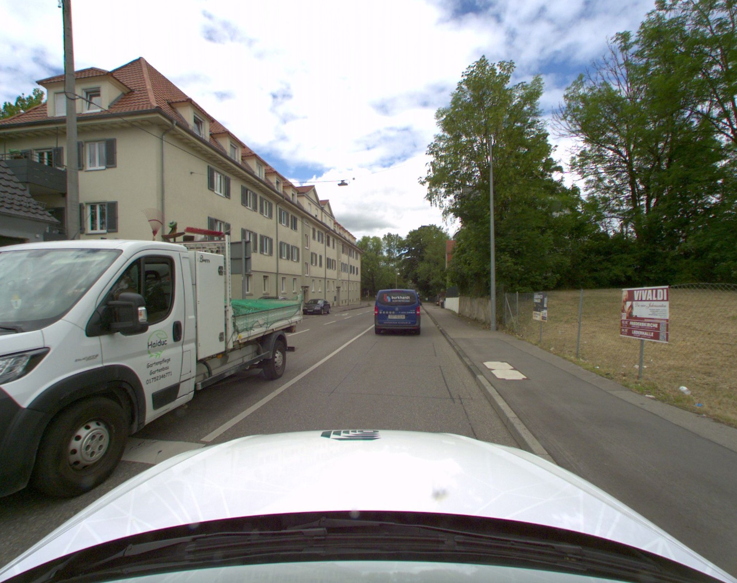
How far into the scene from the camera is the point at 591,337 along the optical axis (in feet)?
35.4

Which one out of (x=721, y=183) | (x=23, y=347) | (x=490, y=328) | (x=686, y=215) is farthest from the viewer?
(x=686, y=215)

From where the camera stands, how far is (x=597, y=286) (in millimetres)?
21585

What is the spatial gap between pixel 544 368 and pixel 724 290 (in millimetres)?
16046

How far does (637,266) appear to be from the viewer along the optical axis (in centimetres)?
2257

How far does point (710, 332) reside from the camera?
8998 mm

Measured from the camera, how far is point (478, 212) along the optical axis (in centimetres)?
1680

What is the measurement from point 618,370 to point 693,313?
675cm

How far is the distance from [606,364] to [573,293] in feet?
37.5

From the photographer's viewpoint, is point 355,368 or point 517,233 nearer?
point 355,368

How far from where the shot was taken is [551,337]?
11715mm

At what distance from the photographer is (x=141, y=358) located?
10.5 feet

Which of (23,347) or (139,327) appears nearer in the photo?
(23,347)

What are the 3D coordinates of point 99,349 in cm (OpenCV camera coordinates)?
(-222, 47, 277)

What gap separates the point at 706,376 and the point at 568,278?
1782cm

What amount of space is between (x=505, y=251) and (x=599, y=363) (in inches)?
412

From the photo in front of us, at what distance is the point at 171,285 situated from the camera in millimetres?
3892

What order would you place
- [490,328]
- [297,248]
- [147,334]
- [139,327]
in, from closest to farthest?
[139,327] → [147,334] → [490,328] → [297,248]

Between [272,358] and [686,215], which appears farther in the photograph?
[686,215]

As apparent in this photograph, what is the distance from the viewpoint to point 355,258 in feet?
224

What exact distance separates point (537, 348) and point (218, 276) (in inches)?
326

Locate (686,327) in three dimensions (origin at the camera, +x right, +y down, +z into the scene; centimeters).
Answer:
(851, 95, 1009)

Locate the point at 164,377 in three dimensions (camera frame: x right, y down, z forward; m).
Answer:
(-2.09, 0.86, 3.47)
